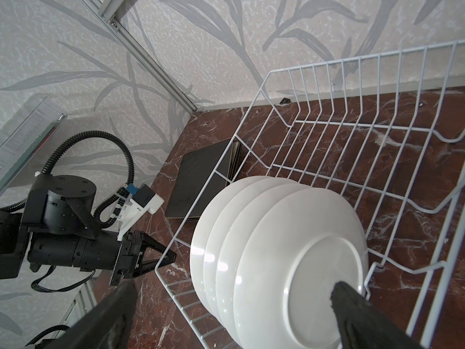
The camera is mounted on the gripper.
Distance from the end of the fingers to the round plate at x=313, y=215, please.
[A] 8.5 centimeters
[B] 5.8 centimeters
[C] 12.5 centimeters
[C]
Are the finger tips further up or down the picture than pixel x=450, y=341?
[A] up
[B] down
[A]
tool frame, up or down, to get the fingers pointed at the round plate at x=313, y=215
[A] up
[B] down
[B]
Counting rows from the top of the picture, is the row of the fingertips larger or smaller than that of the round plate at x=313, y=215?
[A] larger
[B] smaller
[A]
